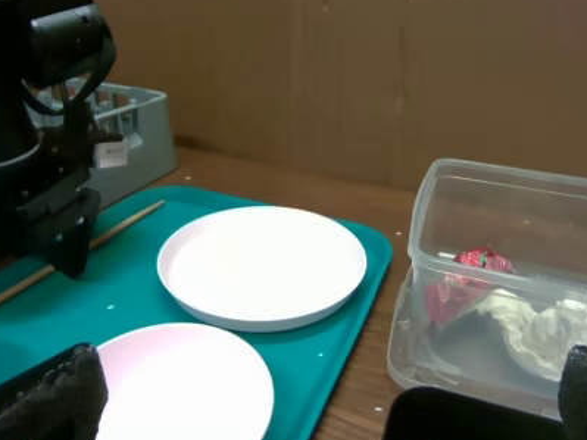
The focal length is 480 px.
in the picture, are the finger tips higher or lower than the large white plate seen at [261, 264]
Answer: Lower.
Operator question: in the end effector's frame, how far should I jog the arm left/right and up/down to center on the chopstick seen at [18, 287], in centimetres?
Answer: 26.5 left, 16.6 down
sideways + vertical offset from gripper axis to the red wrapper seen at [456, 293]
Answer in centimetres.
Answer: 7.9 right, 11.0 down
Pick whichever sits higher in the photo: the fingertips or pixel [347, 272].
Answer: Pixel [347, 272].
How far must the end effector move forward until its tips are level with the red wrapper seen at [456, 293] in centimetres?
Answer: 17.7
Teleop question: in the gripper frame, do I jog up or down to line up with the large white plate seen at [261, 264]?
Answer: down
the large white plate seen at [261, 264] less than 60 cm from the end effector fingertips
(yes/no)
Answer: Yes.
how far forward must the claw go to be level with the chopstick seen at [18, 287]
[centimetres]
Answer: 25.7
